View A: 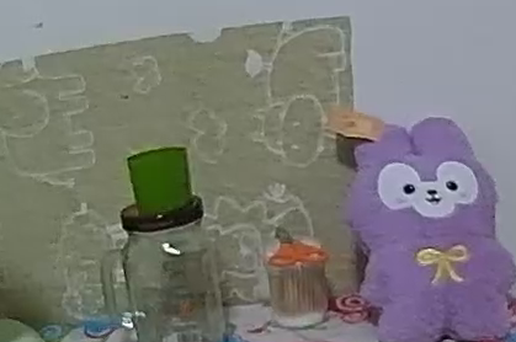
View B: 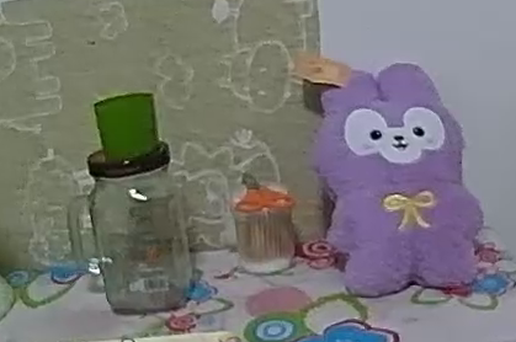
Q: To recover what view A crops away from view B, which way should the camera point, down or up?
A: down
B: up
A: A
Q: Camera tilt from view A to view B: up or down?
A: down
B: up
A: A
